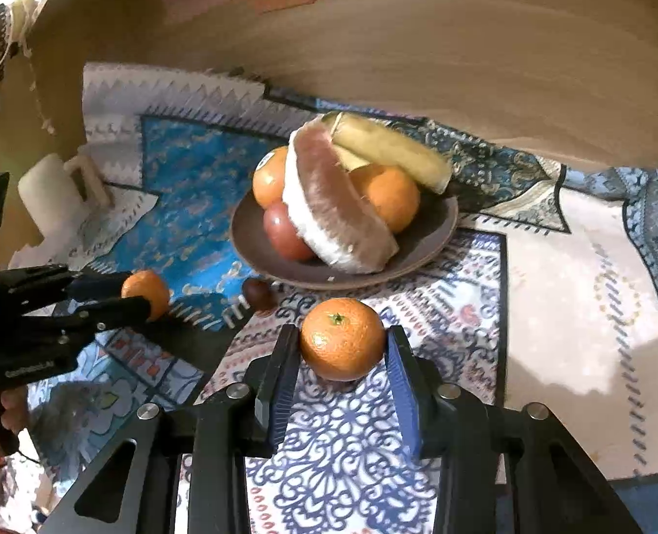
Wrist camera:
### Estimate depth: the patterned cloth at (568, 290). Answer in m. Leave out the unit.
0.171

### Estimate depth: the white-and-navy ornamental panel at (349, 436). Answer in m. Leave out the unit.
0.135

### Estimate depth: the dark round plate at (427, 236). Answer in m. Leave out the unit.
0.218

### Estimate depth: the plain cream panel at (568, 329). Answer in m. Leave out the unit.
0.151

### Estimate depth: the bench at (568, 100). Answer in m. Leave out the unit.
0.200

### Estimate depth: the surface at (598, 292). Answer in m. Leave out the unit.
0.161

